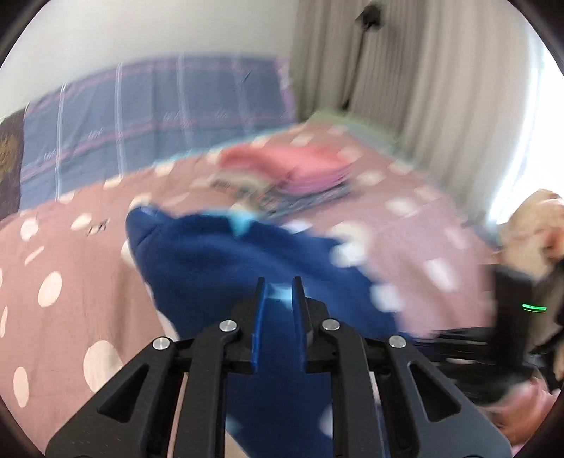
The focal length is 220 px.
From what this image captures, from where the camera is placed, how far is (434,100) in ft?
2.316

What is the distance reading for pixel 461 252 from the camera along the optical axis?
36.4cm

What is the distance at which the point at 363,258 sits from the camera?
32.8 cm

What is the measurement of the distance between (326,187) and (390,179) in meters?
0.297

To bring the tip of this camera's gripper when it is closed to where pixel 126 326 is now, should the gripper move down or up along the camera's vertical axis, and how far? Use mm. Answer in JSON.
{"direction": "down", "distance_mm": 84}

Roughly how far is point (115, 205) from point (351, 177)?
0.673 m

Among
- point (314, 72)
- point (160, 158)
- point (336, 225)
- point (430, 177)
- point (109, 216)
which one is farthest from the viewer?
point (314, 72)

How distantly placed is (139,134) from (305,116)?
1.076m

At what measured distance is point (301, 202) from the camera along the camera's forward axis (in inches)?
15.49

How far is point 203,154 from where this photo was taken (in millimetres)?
784

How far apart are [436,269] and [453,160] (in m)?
0.834

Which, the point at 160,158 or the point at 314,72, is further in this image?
the point at 314,72

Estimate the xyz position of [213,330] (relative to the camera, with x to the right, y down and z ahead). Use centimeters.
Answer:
(-2.4, 3.6, 7.0)

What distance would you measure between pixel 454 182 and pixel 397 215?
75.9cm

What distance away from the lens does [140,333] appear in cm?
19.8

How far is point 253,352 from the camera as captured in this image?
0.065 m

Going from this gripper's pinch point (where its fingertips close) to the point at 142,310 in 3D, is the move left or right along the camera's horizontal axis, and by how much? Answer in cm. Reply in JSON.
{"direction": "left", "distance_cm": 17.3}

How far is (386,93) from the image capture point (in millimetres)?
874

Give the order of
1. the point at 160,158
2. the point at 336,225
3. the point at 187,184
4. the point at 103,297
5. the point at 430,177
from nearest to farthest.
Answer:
1. the point at 103,297
2. the point at 336,225
3. the point at 187,184
4. the point at 160,158
5. the point at 430,177

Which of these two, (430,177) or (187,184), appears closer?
(187,184)

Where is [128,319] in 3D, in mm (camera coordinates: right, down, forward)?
(-189, 111, 206)

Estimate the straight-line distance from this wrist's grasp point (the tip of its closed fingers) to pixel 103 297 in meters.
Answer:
0.267

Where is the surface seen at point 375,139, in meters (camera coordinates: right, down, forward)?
(0.441, -0.418, 0.876)

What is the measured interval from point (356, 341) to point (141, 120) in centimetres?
99.6

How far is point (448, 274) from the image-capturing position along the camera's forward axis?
30.8 centimetres

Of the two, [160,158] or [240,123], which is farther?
[240,123]

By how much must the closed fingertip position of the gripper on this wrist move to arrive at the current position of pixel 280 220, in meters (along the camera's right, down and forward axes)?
(0.000, -0.052, 0.244)
